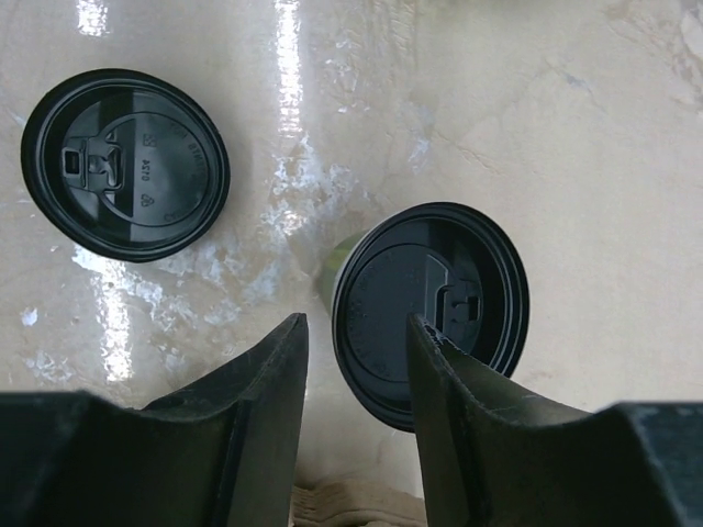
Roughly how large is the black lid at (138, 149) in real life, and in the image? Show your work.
Physical span ≈ 9.0 cm
Endpoints: (60, 229), (189, 99)
Span in pixels = √((189 − 60)² + (229 − 99)²) = 183 px
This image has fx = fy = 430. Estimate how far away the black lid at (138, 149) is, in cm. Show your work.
Distance = focal length × physical span ÷ span in pixels = 430 × 9.0 ÷ 183 = 21.1 cm
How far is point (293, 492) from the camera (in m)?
0.248
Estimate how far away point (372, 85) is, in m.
0.278
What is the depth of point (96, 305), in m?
0.249
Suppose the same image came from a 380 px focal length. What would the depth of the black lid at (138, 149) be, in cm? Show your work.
Distance = focal length × physical span ÷ span in pixels = 380 × 9.0 ÷ 183 = 18.7 cm
